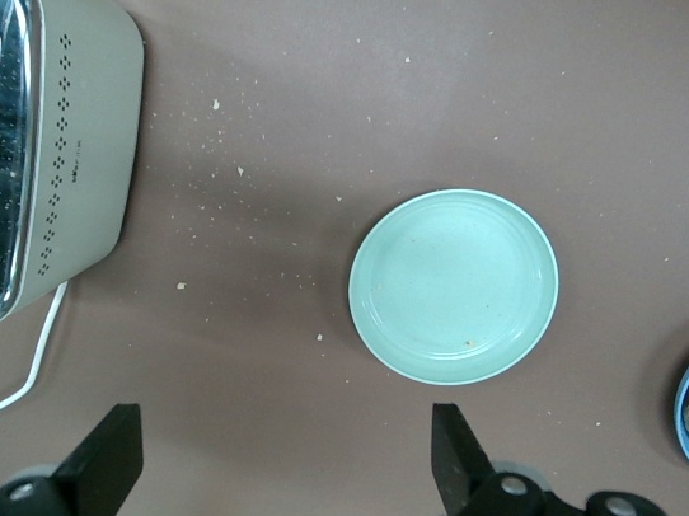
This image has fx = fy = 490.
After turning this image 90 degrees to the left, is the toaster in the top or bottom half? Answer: Bottom
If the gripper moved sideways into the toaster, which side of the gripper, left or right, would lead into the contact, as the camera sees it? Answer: Left
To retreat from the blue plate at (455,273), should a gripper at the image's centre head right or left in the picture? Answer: Left
